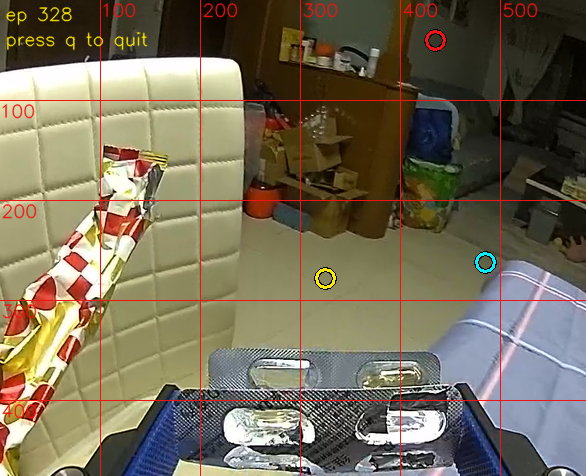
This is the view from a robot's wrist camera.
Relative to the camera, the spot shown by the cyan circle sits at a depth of 2.43 meters.
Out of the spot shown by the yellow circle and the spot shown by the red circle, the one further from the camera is the spot shown by the red circle.
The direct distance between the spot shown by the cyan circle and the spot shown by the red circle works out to 2.66 meters.
